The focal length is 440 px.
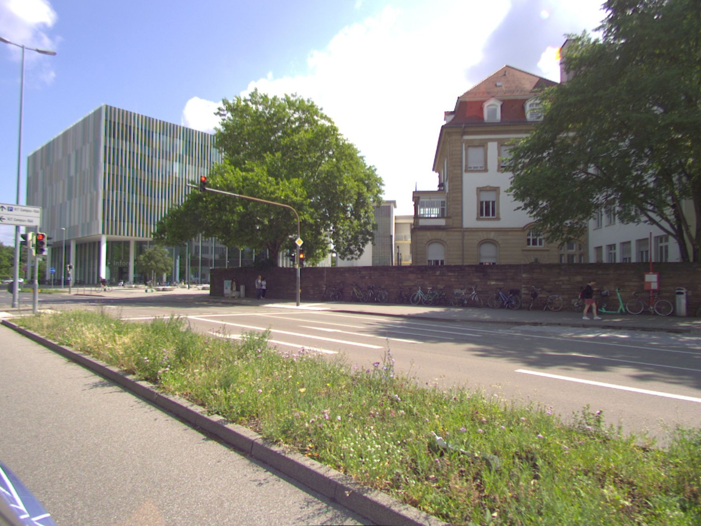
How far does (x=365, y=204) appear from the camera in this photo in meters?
32.5

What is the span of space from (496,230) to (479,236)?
1.61m

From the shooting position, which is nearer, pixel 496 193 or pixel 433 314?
pixel 433 314

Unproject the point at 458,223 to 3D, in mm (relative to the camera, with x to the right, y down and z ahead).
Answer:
(9851, -3520, 39730)

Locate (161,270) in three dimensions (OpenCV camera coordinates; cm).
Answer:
(-2564, 101, 5932)

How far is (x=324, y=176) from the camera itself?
31094 mm

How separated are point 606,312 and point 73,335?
19.5 metres

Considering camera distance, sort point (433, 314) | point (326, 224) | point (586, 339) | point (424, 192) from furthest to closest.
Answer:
point (424, 192)
point (326, 224)
point (433, 314)
point (586, 339)

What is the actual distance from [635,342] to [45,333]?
1521 centimetres

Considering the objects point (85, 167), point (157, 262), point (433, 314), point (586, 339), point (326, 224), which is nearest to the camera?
point (586, 339)

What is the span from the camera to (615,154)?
1719 cm

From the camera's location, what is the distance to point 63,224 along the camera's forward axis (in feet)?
261

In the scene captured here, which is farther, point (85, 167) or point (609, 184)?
point (85, 167)

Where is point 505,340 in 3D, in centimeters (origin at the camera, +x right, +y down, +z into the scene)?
(419, 203, 1178)

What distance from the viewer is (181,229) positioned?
3095 cm

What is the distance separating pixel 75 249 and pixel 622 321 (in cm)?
8584

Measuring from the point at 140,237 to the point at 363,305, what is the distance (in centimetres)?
5855

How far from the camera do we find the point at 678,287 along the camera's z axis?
60.6 feet

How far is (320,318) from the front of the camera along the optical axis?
1833cm

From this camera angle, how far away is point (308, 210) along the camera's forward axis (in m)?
28.9

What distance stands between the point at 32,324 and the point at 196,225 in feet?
73.6

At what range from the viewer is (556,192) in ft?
59.3

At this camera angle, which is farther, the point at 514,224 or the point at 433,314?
the point at 514,224
